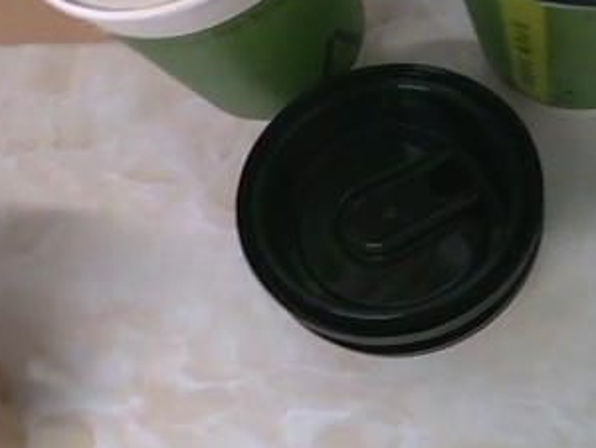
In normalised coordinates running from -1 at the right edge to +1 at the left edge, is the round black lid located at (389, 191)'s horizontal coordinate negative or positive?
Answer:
negative
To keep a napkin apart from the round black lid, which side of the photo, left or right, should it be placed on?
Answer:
left
